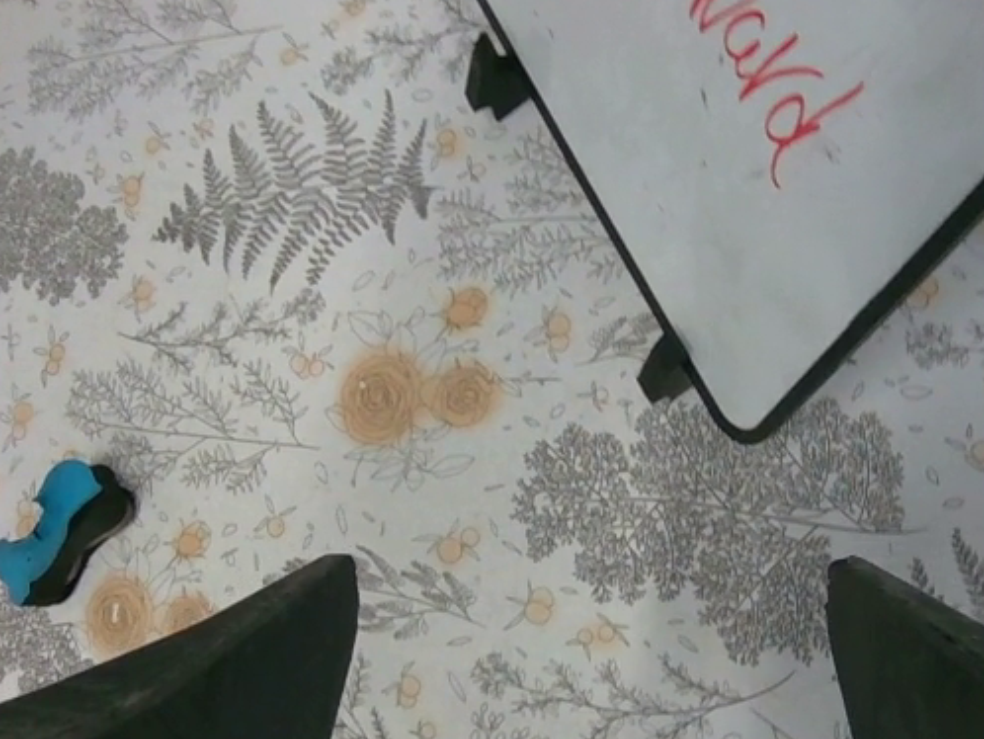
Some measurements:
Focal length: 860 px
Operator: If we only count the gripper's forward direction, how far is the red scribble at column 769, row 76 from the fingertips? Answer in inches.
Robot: Roughly 6 inches.
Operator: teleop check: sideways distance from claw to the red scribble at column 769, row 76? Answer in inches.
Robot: Roughly 2 inches right for the red scribble at column 769, row 76.
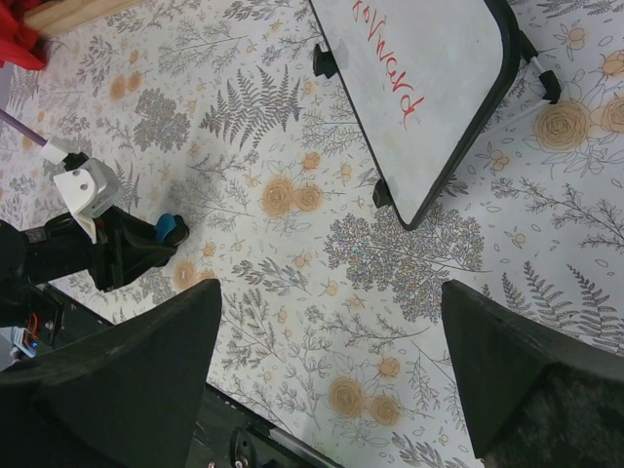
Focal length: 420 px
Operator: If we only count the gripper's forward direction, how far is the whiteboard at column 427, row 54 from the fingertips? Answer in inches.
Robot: Roughly 6 inches.
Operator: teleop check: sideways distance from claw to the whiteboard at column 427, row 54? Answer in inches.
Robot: Roughly 2 inches right for the whiteboard at column 427, row 54.
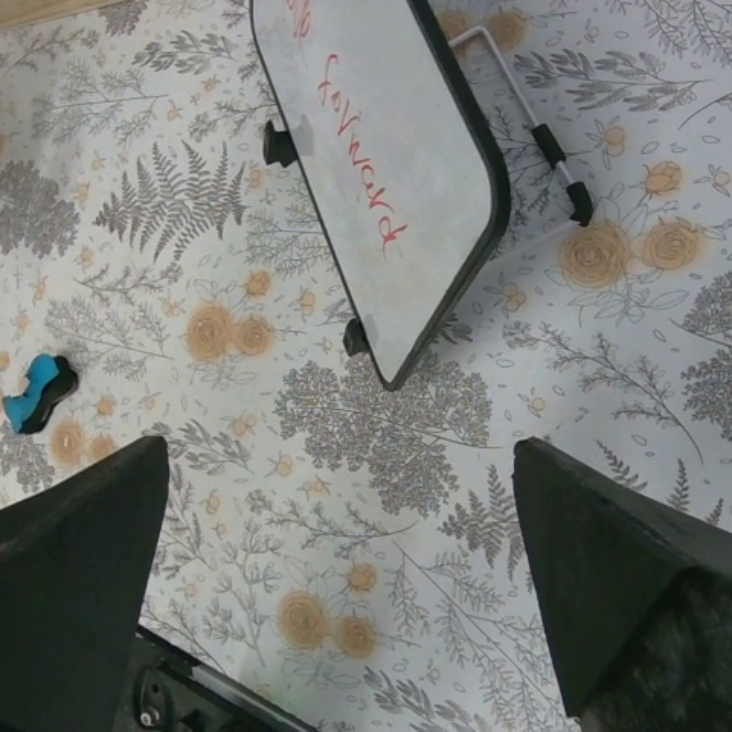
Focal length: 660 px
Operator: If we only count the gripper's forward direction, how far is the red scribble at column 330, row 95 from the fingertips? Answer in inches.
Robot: Roughly 10 inches.
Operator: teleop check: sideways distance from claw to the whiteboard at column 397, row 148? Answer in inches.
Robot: Roughly 1 inch right for the whiteboard at column 397, row 148.
